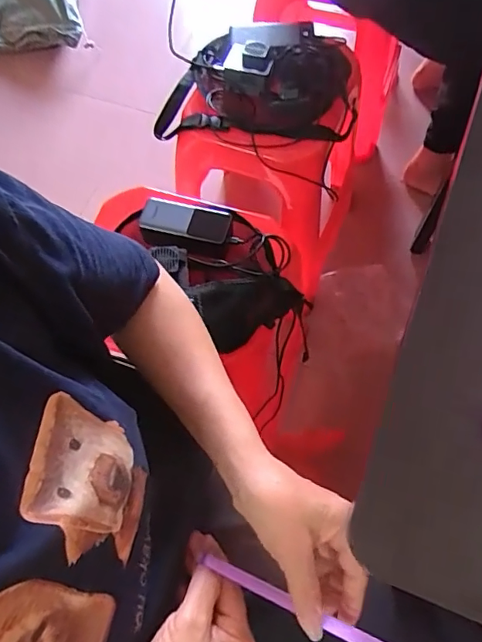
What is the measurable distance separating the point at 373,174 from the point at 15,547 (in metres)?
1.44

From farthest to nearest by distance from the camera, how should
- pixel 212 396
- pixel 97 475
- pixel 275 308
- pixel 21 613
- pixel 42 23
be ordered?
pixel 42 23, pixel 275 308, pixel 212 396, pixel 97 475, pixel 21 613

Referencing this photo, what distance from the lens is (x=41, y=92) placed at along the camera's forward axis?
5.413 feet

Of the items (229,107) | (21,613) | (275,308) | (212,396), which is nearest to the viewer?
(21,613)

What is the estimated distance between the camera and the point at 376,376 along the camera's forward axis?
1.13 meters

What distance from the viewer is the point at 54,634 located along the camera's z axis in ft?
0.89

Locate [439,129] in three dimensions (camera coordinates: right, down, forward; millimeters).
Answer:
(495, -479, 1242)

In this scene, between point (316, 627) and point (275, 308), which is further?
point (275, 308)

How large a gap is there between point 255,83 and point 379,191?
73.6 centimetres

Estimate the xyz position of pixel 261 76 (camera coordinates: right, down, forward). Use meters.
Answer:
(0.035, -0.418, 0.850)

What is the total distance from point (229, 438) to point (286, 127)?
639 mm

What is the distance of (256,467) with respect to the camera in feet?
1.19

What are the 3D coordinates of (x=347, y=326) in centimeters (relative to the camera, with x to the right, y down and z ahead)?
(25.8, 1.2, 119.9)

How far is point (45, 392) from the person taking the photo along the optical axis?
28.5cm

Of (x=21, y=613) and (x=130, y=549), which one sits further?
(x=130, y=549)

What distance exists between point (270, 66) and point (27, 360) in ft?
2.47

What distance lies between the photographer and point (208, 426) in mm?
399

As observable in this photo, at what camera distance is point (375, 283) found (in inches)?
46.96

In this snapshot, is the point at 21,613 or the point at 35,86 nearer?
the point at 21,613

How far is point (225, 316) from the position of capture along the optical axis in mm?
664

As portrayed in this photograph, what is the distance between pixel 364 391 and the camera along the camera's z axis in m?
1.12

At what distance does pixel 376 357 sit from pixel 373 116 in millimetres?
746

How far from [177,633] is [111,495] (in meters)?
0.12
